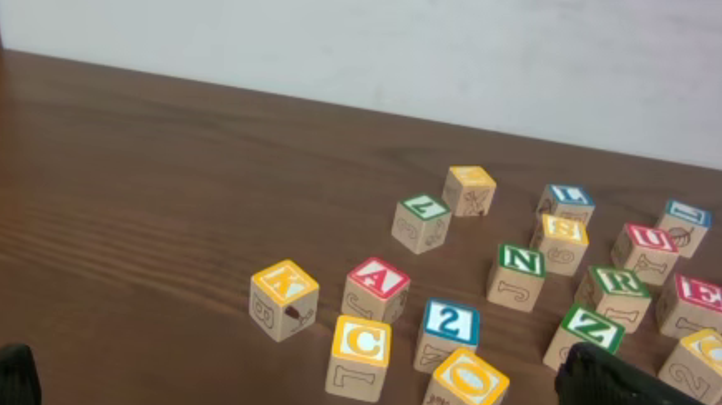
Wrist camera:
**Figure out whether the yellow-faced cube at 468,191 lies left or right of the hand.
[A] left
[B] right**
[B]

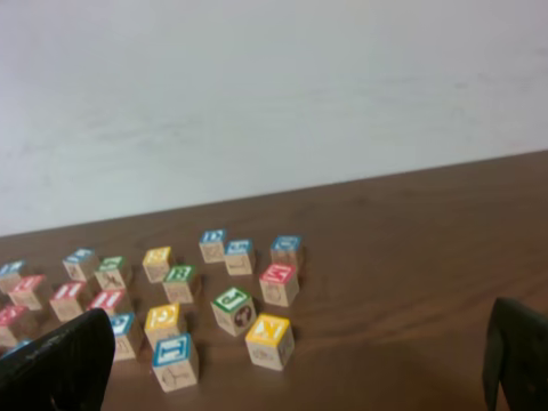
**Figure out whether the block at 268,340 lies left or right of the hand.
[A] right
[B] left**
[B]

